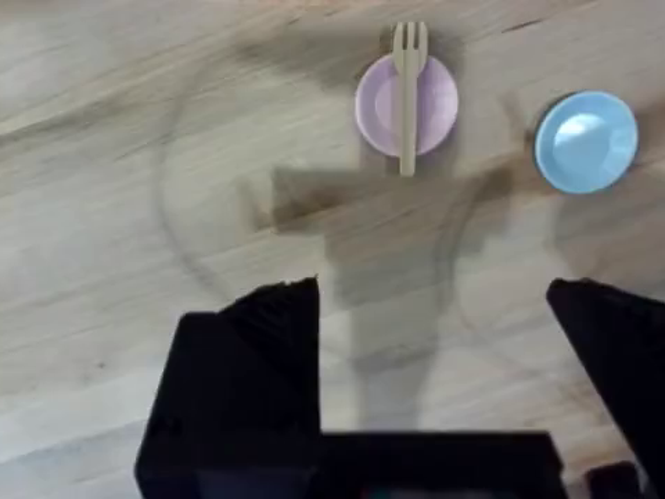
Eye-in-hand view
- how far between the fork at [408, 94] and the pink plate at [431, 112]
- The distance from the fork at [408, 94] to the pink plate at [431, 112] is 2.4 centimetres.
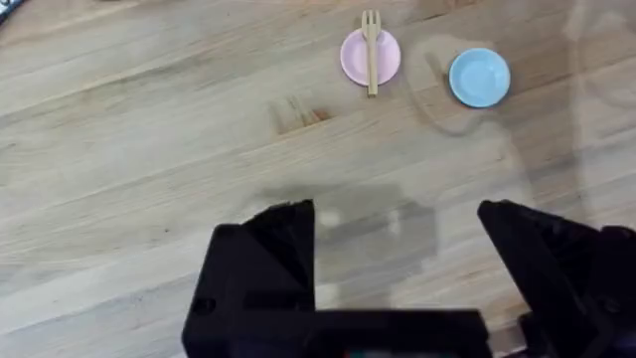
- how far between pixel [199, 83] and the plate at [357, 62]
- The distance from pixel [199, 83] to the plate at [357, 62] is 21.3 centimetres.
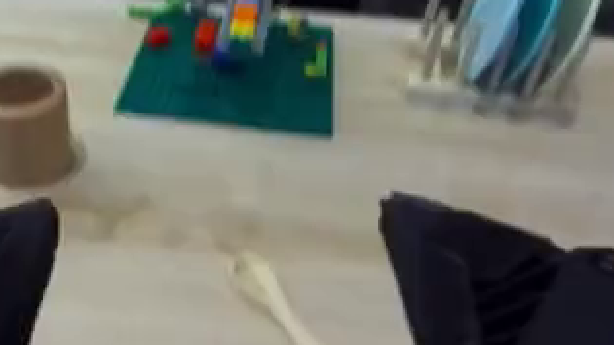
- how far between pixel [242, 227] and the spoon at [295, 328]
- The distance from pixel [242, 227] to the spoon at [295, 328] is 8.3 centimetres.
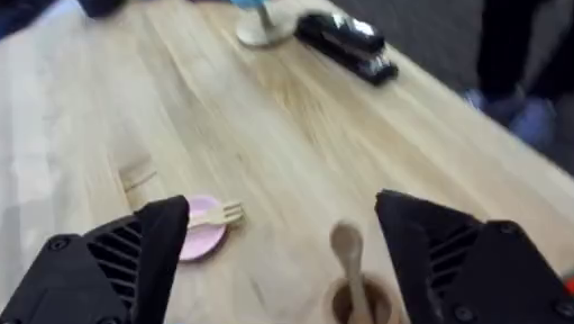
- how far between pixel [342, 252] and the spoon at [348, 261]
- The distance from pixel [342, 252] to the spoon at [348, 261] is 0.8 centimetres.
